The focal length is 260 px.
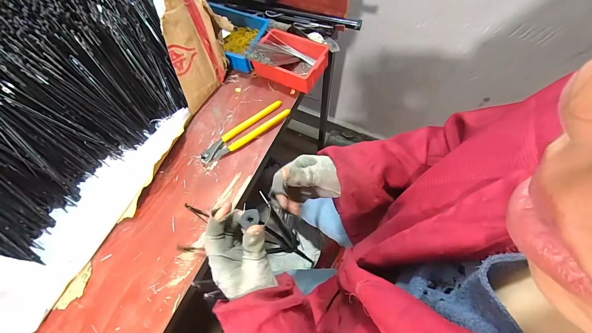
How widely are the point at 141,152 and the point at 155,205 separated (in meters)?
0.117

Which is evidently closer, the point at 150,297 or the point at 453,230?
the point at 453,230

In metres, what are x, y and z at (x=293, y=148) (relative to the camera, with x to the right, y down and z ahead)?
(-0.013, -0.083, 1.188)

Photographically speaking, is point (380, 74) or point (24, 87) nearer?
point (24, 87)

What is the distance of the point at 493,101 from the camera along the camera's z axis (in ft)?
2.598

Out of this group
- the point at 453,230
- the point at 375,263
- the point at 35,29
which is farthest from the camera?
the point at 35,29

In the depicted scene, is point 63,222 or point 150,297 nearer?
point 150,297

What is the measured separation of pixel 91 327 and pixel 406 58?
3.131 feet

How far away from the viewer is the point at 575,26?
0.561 metres

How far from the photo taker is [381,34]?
0.761m

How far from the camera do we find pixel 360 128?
1173 mm

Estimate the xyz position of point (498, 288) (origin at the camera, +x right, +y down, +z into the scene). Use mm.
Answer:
(148, 89, 192)

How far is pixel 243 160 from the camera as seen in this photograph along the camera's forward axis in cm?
51.5

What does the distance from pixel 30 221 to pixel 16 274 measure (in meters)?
0.113

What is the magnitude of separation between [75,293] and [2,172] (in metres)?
0.228

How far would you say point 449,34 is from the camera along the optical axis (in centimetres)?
67.4

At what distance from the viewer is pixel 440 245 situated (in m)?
0.232

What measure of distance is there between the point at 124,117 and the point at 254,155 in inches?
10.09

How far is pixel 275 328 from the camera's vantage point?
0.870 ft

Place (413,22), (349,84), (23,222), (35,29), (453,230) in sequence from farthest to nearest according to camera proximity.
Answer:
(349,84), (413,22), (23,222), (35,29), (453,230)

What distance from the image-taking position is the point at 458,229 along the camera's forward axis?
223mm

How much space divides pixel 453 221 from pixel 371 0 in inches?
30.68

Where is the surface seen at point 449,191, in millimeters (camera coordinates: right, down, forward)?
(151, 25, 259)
